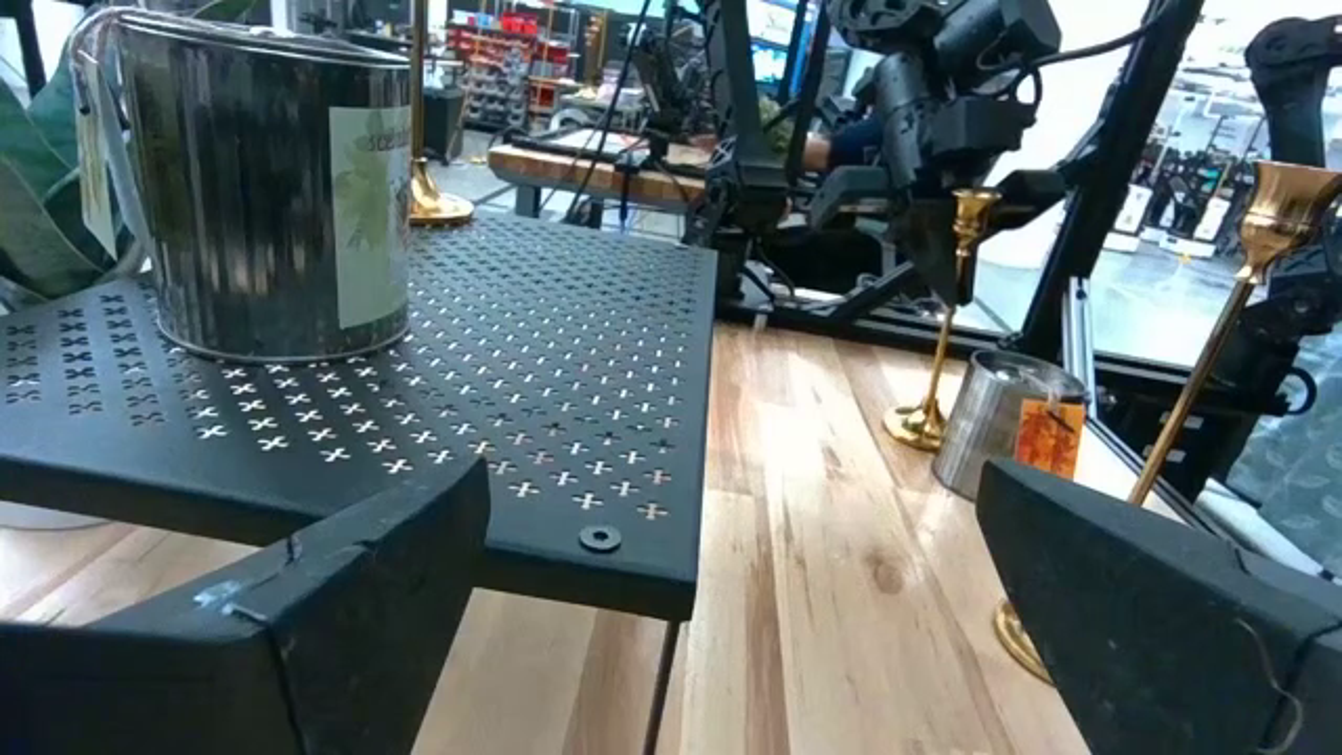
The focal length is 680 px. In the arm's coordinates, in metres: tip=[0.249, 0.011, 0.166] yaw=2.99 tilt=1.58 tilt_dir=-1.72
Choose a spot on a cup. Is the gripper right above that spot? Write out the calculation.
Cup: at (971, 210)
Going straight down, the gripper lands: below the picture
Offset right in the picture: about 0.197 m
Offset up in the picture: about 0.402 m
Picture right, in the arm's axes = (cos(yaw), sin(yaw)) = (cos(2.99), sin(2.99)) = (-0.989, 0.151)
Picture up, in the arm's axes = (-sin(yaw), cos(yaw)) = (-0.151, -0.989)
Move = offset right * picture right + offset up * picture up = 0.197 * (-0.989, 0.151) + 0.402 * (-0.151, -0.989) = (-0.256, -0.368) m
Target = tip + move = (0.249, 0.011) + (-0.256, -0.368) = (-0.007, -0.357) m
Distance to move = sqrt((-0.256)^2 + (-0.368)^2) = 0.448 m
Lined up (within 0.02 m)? 0.448 >= 0.02, so no
